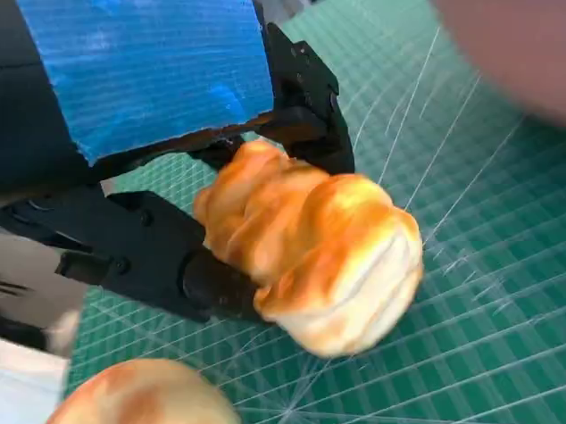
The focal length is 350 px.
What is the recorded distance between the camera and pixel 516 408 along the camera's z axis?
10.4 centimetres

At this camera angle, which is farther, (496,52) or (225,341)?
(225,341)

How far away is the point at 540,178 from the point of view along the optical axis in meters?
0.144

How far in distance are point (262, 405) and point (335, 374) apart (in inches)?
1.26

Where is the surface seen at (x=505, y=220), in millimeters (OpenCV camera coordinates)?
(90, 4, 140)

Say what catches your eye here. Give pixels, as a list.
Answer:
- golden-brown bread roll (312, 249)

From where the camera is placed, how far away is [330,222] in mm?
110

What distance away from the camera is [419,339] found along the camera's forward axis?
0.417ft

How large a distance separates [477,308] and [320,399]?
0.066 m

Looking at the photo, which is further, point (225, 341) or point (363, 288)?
point (225, 341)

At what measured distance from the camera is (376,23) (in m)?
0.282

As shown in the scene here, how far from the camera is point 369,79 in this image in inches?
9.43

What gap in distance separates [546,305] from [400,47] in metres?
0.197

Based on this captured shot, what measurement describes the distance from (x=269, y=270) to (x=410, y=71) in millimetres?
178

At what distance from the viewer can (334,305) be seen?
10.2cm

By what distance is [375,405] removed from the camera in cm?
12.0

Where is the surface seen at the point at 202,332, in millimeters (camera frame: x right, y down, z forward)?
(-40, 59, 170)
